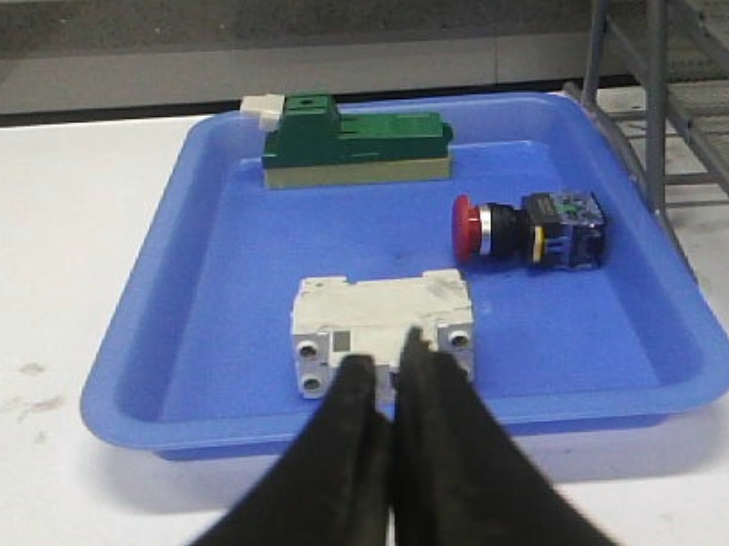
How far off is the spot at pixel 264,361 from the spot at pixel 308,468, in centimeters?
32.2 centimeters
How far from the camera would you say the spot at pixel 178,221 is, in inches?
19.1 inches
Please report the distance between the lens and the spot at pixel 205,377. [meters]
0.403 meters
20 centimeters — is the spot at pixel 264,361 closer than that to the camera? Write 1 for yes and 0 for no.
0
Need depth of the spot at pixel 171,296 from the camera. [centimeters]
43.9 centimeters
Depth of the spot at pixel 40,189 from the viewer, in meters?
0.589 meters
